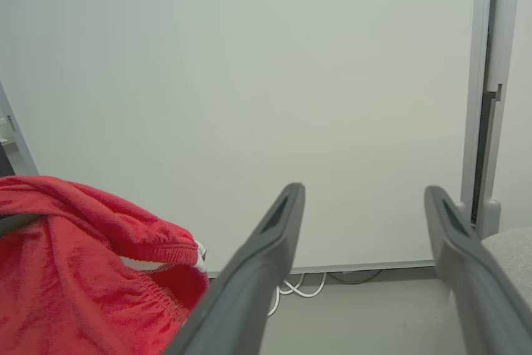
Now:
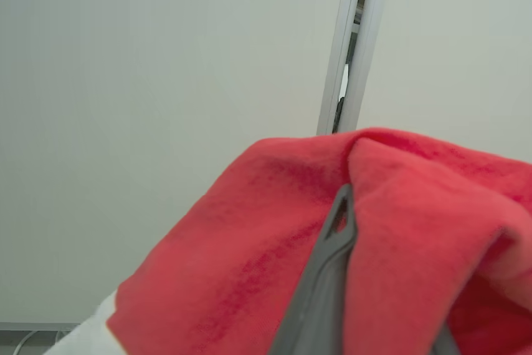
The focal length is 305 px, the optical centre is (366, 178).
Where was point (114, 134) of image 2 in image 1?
[305, 104]
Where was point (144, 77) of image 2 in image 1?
[321, 48]
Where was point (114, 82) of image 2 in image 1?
[299, 58]
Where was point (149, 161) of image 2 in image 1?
[333, 123]
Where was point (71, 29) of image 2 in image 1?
[263, 20]
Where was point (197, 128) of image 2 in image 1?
[368, 85]
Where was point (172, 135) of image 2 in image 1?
[349, 96]
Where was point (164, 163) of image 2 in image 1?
[345, 123]
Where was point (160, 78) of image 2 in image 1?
[333, 46]
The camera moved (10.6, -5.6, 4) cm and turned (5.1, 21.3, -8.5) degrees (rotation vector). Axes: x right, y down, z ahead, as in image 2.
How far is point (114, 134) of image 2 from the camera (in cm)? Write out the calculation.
In image 1: (305, 104)
Lens distortion: too large to triangulate
Depth by eye ≈ 50.6 cm
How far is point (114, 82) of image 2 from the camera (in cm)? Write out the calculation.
In image 1: (299, 58)
Lens distortion: too large to triangulate
Depth by eye ≈ 48.1 cm
